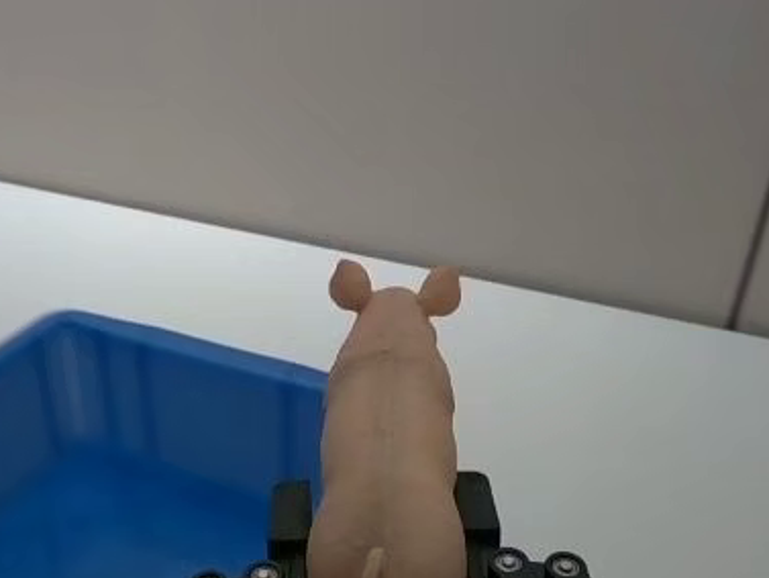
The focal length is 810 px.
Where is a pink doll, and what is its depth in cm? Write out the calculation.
Position in the image: (390, 423)
Edges: (323, 463), (455, 463)
Span in pixels = 455 - 323 = 132 px
True span ≈ 2.5 cm
Distance = focal length × true span / span in pixels = 810 × 2.5 / 132 = 15.3 cm
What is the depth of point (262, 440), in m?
0.354
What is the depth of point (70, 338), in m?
0.374
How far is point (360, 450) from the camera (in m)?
0.150
